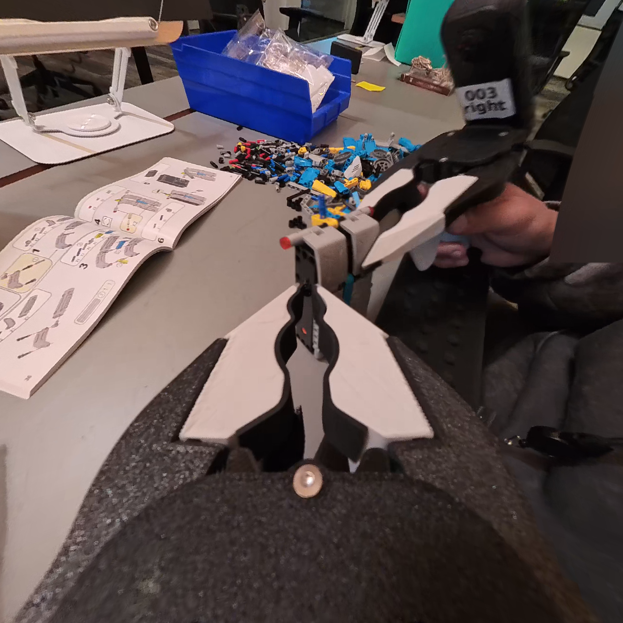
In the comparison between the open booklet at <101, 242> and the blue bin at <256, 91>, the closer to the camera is the open booklet.
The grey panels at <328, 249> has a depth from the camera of 16.5 cm.
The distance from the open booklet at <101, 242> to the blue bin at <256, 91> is 39.4 cm.
